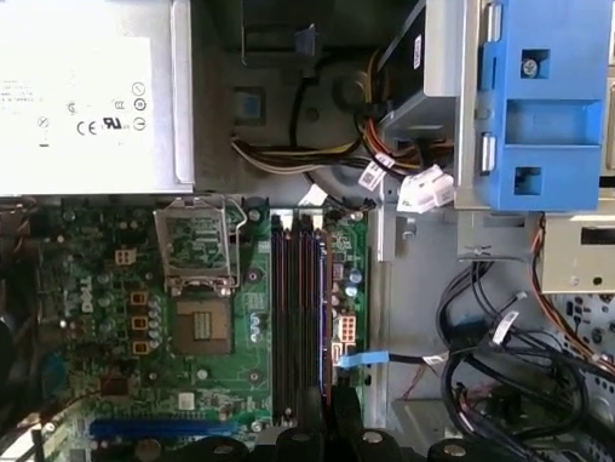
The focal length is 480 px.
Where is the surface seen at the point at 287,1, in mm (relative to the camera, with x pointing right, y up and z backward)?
(-8, 88, -189)

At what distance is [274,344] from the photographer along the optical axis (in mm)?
340

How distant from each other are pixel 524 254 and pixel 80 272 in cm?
30.2

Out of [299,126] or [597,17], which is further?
[299,126]

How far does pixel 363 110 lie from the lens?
0.286m

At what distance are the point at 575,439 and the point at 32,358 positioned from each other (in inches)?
13.70

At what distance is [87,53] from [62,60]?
11 millimetres

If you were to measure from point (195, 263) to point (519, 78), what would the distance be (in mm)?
236

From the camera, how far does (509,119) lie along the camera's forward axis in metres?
0.190

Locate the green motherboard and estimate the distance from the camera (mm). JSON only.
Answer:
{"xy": [203, 325], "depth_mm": 342}

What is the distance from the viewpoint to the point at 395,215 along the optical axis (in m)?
0.346

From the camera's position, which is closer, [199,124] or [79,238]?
[199,124]

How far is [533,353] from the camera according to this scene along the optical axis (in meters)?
0.295

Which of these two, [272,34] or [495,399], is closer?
[272,34]

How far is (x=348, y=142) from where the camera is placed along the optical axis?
1.132 feet

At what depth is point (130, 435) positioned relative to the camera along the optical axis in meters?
0.342

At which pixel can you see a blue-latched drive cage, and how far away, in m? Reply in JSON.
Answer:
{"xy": [541, 95], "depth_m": 0.184}

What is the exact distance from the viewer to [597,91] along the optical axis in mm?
185

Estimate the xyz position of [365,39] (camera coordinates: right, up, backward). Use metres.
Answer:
(0.035, 0.117, -0.300)
